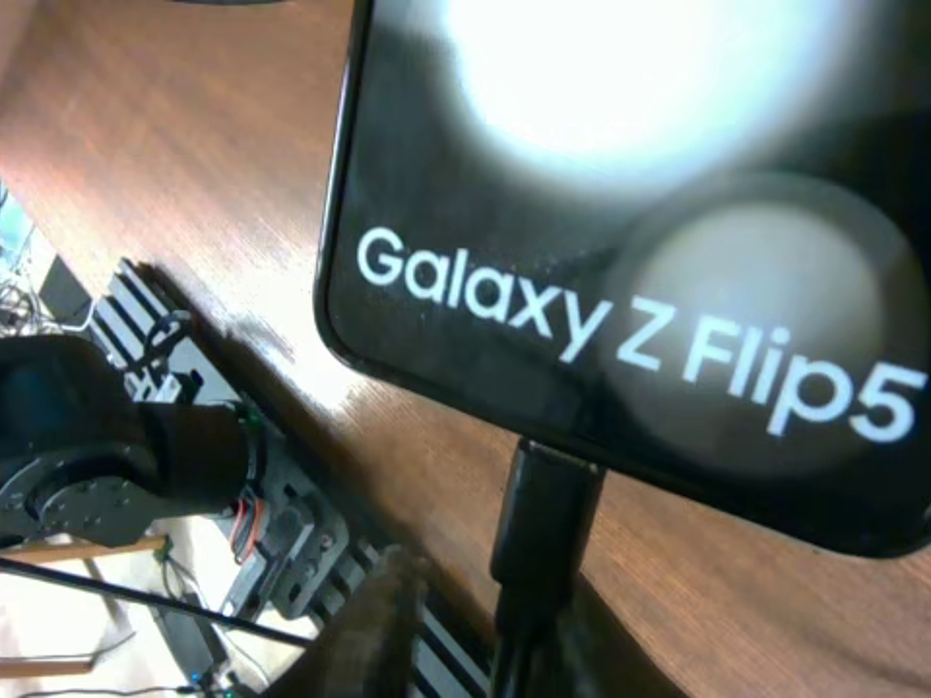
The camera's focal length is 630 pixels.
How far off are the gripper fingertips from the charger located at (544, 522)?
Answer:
1 inch
